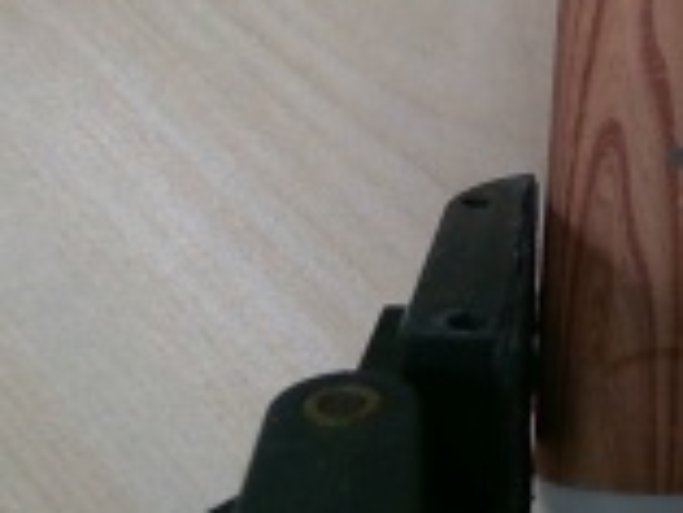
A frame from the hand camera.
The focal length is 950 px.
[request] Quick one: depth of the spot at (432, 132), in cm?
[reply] 12.0 centimeters
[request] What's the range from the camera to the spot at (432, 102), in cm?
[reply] 12.0 centimeters
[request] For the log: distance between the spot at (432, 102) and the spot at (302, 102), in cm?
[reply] 1.7 centimeters
